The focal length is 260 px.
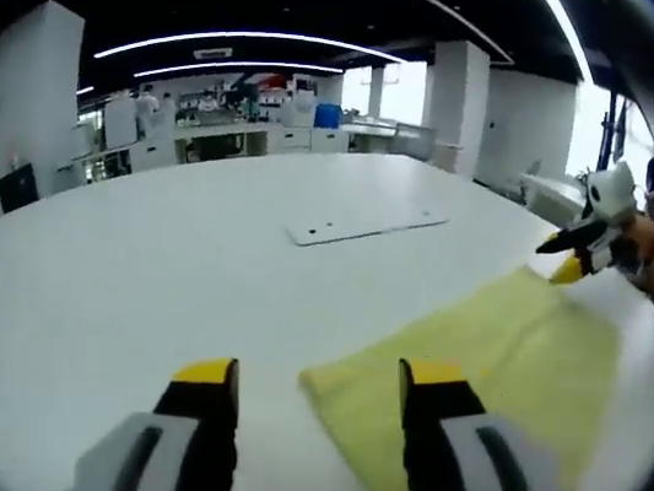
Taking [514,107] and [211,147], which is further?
[514,107]

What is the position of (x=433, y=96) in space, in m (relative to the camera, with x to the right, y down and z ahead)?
(1.884, -2.611, 3.714)

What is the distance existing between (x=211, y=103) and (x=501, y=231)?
6325mm

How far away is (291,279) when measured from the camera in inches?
10.49

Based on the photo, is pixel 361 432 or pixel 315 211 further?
pixel 315 211

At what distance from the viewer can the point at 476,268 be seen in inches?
12.37

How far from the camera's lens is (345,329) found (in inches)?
8.30

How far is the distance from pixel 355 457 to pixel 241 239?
0.934ft

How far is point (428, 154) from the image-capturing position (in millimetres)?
2522

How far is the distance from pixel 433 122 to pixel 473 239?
4412 millimetres

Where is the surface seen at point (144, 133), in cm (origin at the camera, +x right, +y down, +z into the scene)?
(-151.0, -96.2, 161.7)

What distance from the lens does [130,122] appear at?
1.457 meters

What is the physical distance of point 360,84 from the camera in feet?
19.169

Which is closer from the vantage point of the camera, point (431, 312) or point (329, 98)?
point (431, 312)

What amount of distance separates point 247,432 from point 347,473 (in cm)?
6.6

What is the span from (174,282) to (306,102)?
2.420 meters

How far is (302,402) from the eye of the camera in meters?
0.149

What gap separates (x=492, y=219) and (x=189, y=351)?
1.979ft

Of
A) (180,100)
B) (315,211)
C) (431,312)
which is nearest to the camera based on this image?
(431,312)

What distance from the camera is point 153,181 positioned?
1.859 ft

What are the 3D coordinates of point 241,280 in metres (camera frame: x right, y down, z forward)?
(-0.089, 0.036, 0.256)

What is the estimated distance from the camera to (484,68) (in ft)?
10.039

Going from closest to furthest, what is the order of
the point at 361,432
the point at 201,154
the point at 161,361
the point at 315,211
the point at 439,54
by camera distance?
the point at 361,432, the point at 161,361, the point at 315,211, the point at 201,154, the point at 439,54
